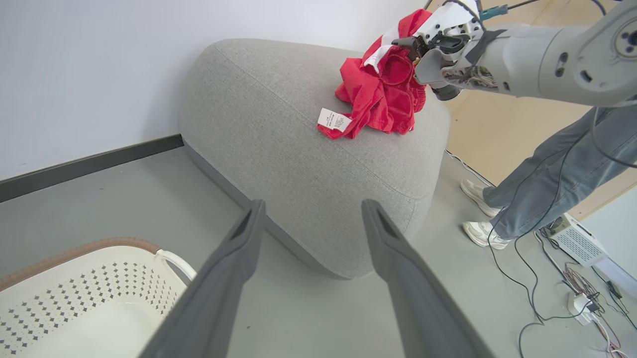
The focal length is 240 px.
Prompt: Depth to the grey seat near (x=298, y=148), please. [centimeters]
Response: 41.1 cm or so.

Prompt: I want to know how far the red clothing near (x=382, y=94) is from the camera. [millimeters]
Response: Roughly 383 mm.

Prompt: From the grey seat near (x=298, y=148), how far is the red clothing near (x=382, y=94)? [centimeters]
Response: Approximately 16.1 cm.

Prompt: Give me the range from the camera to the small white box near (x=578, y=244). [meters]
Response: 1.463 m from the camera.

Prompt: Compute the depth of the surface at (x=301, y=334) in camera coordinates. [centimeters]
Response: Looks like 46.3 cm.

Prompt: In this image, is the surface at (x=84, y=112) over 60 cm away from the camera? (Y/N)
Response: N.

